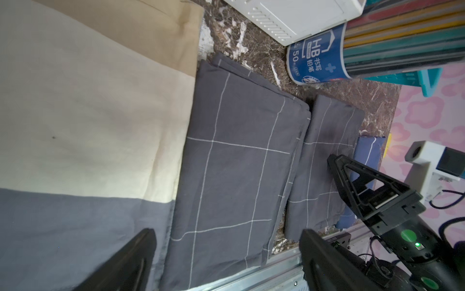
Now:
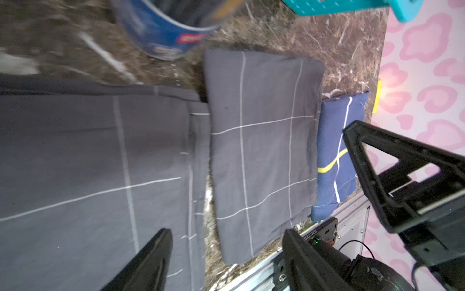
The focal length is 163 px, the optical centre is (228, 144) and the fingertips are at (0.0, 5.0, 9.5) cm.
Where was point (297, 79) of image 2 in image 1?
[348, 119]
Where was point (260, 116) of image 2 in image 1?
[326, 138]
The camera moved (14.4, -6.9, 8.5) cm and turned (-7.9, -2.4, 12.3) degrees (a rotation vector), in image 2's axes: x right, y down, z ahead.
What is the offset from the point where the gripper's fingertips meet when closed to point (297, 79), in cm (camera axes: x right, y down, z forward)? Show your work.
Match in image 1: (348, 119)
Lens distortion: small
Without the rotation = (348, 119) rotated by (7.9, 2.4, -12.3) degrees = (353, 66)
Shift in x = 353 - 297 = 56 px
Pixels from centre = 353 - 228 = 125 px
Depth = (focal length * move right - pixels from centre * move ahead) / shift = (163 * 14.4 - 125 * 8.5) / 56 = (2347.2 - 1062.5) / 56 = 1284.7 / 56 = 22.9 cm
Right of the camera ~ 9.8 cm
Down from the camera ~ -8.6 cm
Offset = (right, down, depth) - fingertips = (9.8, -8.6, 22.9) - (0.0, 5.0, 9.5) = (9.8, -13.6, 13.4) cm
If I closed now, would that point be between the fingertips? no
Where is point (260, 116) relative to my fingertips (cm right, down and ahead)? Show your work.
Match in image 1: (326, 138)
Lens distortion: small
Without the rotation = (326, 138) rotated by (7.9, 2.4, -12.3) degrees = (332, 92)
Shift in x = 332 - 260 = 72 px
Pixels from centre = 332 - 228 = 104 px
Depth = (focal length * move right - pixels from centre * move ahead) / shift = (163 * 14.4 - 104 * 8.5) / 72 = (2347.2 - 884) / 72 = 1463.2 / 72 = 20.3 cm
Right of the camera ~ 4.1 cm
Down from the camera ~ -3.3 cm
Offset = (right, down, depth) - fingertips = (4.1, -3.3, 20.3) - (0.0, 5.0, 9.5) = (4.1, -8.3, 10.8) cm
If I closed now, would that point be between the fingertips? no
